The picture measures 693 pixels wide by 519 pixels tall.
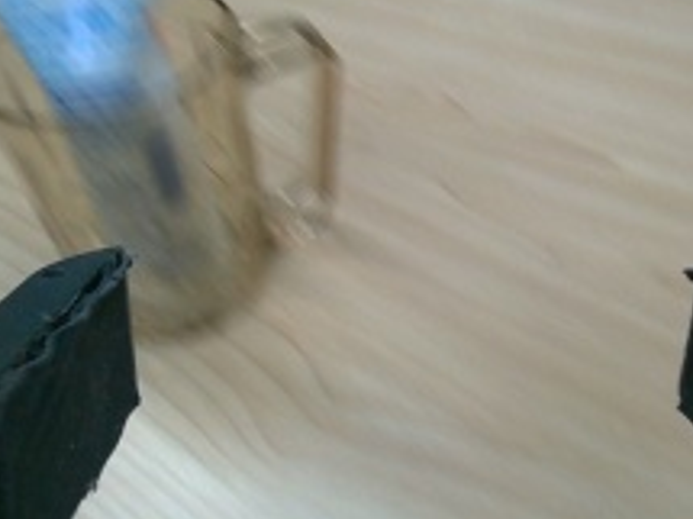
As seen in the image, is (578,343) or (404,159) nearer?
(578,343)

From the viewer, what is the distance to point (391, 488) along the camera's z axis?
8.24 inches

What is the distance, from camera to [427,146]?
1.031 ft

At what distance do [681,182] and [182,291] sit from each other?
206 mm

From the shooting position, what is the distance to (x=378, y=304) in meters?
0.255

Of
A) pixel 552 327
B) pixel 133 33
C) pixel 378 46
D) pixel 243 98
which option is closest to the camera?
pixel 133 33

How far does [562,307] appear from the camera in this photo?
0.250 m

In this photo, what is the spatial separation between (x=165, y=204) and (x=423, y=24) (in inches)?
8.85

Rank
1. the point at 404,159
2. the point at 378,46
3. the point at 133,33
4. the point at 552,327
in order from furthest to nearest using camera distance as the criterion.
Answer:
the point at 378,46 > the point at 404,159 > the point at 552,327 > the point at 133,33

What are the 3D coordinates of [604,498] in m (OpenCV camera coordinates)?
(0.074, 0.069, 0.203)

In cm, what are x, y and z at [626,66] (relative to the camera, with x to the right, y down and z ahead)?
(14.0, -9.7, 34.7)

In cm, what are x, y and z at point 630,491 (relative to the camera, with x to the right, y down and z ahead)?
(8.2, 6.7, 20.4)

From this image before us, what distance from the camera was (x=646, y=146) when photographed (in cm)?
30.5

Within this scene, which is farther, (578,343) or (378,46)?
(378,46)

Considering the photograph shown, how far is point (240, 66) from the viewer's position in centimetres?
21.7

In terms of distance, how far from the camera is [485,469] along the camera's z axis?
212mm

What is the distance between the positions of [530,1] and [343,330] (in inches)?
9.83

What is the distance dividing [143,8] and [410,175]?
14.2 centimetres

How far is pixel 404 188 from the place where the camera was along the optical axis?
0.296 meters

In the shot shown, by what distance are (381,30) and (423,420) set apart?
23.9 cm

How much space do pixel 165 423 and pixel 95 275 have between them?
0.152 metres

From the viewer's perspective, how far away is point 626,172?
294 millimetres

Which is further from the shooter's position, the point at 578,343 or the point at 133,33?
the point at 578,343
